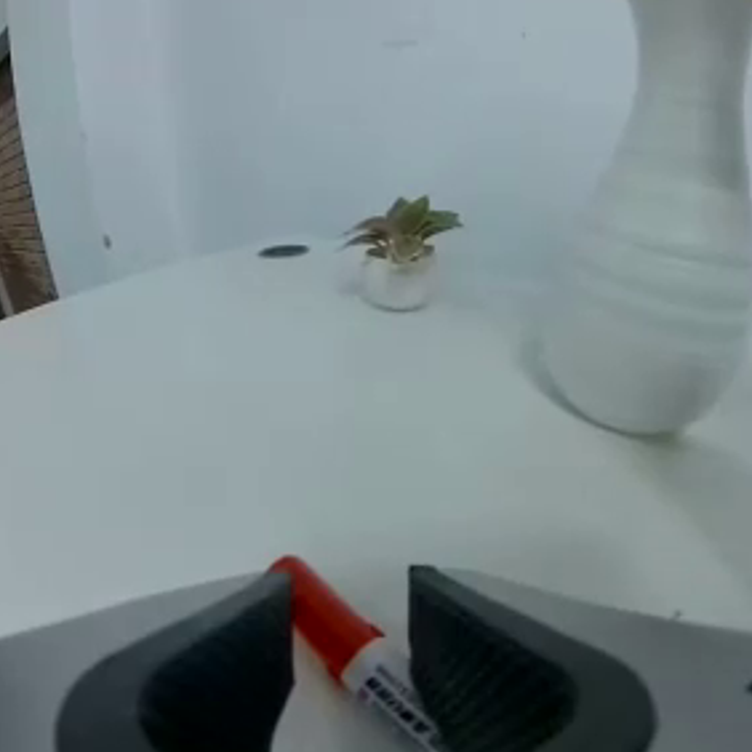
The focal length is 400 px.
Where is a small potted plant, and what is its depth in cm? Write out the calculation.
Pixel: (398, 265)
Edge pixels: (374, 302), (417, 199)
Apparent size = √((417 − 374)² + (302 − 199)²) = 112 px
True size ≈ 8.8 cm
Depth = focal length × true size ÷ apparent size = 400 × 8.8 ÷ 112 = 31.4 cm
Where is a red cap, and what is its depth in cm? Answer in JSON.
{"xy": [334, 630], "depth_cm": 10.7}
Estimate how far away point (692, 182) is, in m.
0.119
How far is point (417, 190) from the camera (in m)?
0.569
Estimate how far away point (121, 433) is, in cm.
19.3
